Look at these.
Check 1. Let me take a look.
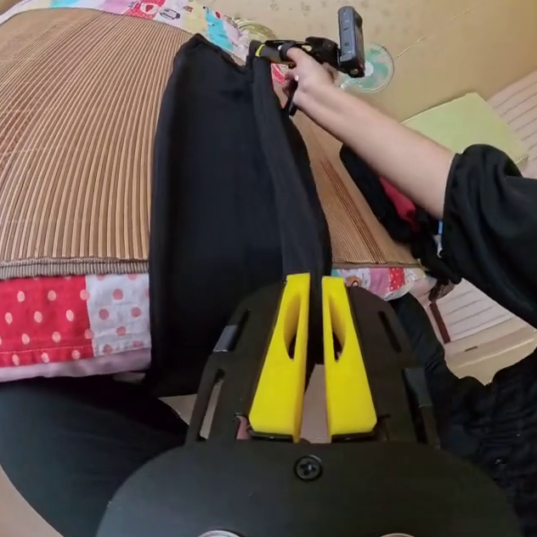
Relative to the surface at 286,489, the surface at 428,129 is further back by 1796 millimeters.
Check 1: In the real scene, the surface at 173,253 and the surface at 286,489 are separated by 218 millimeters, point to point.
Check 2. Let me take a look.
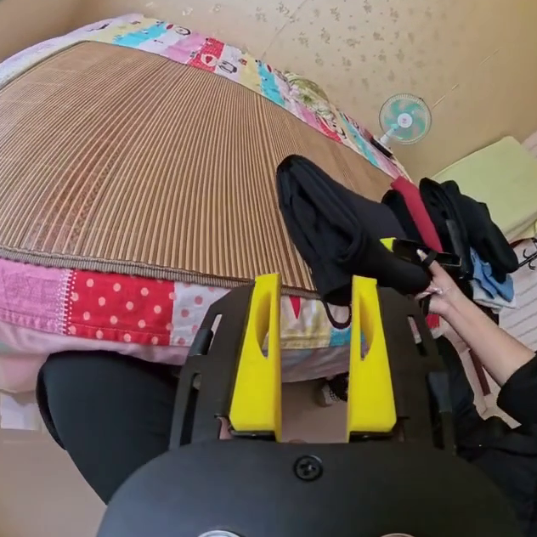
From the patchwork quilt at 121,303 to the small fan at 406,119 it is 1829 millimeters.
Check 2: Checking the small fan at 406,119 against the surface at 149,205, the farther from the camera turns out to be the small fan at 406,119.
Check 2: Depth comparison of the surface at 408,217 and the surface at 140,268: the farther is the surface at 408,217.
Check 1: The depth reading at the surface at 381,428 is 54 millimeters.
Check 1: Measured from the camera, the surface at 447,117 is 1702 millimeters away.
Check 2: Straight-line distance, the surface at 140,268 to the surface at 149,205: 95 millimeters.
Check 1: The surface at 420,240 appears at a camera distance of 710 millimeters.
